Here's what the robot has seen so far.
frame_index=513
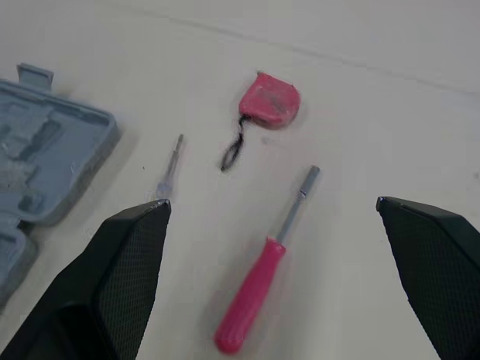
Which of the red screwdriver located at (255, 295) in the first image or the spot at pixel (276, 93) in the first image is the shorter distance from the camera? It looks like the red screwdriver located at (255, 295) in the first image is nearer.
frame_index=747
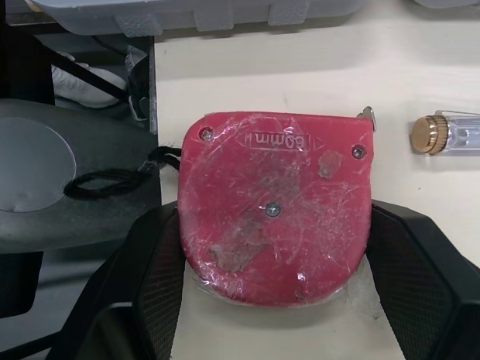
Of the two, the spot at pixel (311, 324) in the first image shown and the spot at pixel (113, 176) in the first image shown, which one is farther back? The spot at pixel (113, 176) in the first image shown is more distant.
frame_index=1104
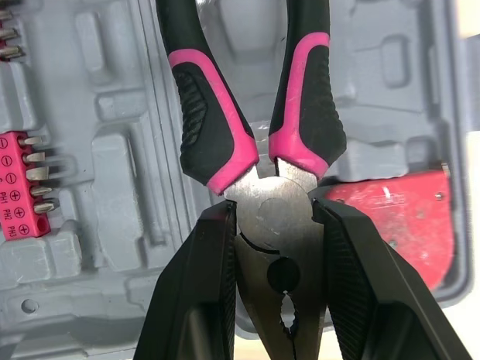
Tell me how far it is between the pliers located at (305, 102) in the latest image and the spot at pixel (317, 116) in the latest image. Somewhere around 0.5 centimetres.
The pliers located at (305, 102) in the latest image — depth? 8.1 centimetres from the camera.
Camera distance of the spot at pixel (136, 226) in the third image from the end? The spot at pixel (136, 226) in the third image from the end sits about 7.4 centimetres away.
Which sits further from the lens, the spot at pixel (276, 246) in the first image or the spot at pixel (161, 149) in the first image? Looks like the spot at pixel (161, 149) in the first image.
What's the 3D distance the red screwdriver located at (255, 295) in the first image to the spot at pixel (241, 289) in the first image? Best guess: 1.2 centimetres.
